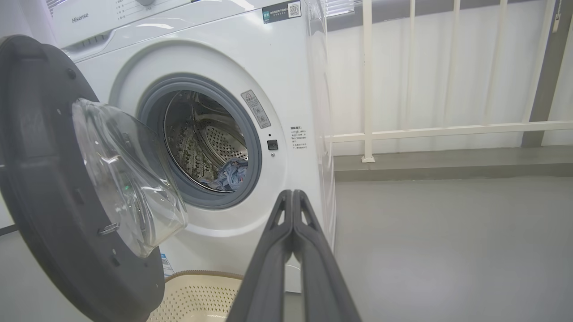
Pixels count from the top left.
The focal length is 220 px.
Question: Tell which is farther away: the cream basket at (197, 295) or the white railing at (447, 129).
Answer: white railing

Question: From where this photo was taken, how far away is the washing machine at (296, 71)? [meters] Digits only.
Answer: 0.390

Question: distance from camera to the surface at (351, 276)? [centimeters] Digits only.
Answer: 69.5

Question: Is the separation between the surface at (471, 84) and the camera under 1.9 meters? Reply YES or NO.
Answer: YES

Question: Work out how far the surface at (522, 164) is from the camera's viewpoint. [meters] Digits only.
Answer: 1.055

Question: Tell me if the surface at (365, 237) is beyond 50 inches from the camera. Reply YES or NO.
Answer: NO

